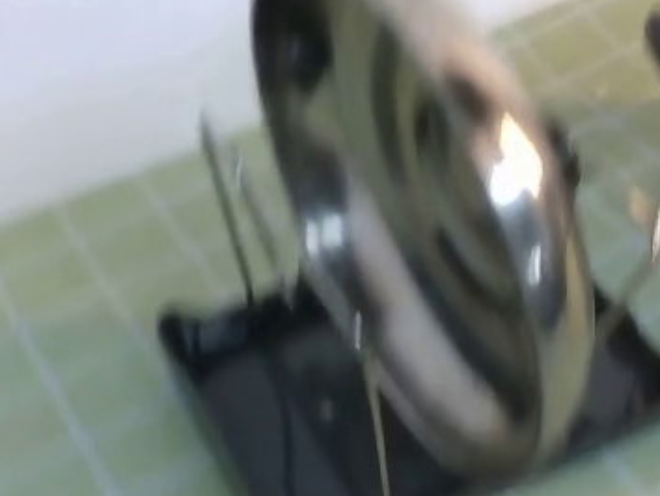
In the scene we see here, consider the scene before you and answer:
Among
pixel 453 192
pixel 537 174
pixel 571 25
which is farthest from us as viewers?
pixel 571 25

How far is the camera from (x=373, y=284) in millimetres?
498

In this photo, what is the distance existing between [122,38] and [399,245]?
0.591 feet

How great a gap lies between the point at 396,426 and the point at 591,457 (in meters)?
0.085

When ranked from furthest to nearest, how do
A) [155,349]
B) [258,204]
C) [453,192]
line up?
[258,204]
[155,349]
[453,192]

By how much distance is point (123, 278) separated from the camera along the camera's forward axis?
0.565 m

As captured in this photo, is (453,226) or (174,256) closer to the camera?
(453,226)

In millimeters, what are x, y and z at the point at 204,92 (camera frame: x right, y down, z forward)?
(-67, -83, 604)

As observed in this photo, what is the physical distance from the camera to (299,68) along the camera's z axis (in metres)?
0.471

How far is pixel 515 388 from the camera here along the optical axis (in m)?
0.410

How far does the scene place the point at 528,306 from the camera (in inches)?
13.11

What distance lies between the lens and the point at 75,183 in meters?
0.598

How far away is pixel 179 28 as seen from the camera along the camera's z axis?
0.568m

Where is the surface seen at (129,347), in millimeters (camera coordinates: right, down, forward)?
(-96, 48, 536)

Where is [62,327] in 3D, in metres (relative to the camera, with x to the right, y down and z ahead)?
(-0.131, 0.039, 0.545)

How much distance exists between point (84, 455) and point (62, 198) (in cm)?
16.1

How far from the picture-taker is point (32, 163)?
575mm

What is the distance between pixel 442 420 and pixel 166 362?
0.141 m

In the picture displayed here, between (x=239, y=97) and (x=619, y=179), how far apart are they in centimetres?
21.0

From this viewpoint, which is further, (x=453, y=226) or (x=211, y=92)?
(x=211, y=92)

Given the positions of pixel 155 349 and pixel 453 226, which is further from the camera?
pixel 155 349

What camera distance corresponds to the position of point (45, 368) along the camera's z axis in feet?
1.735

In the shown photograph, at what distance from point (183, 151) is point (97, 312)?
116mm
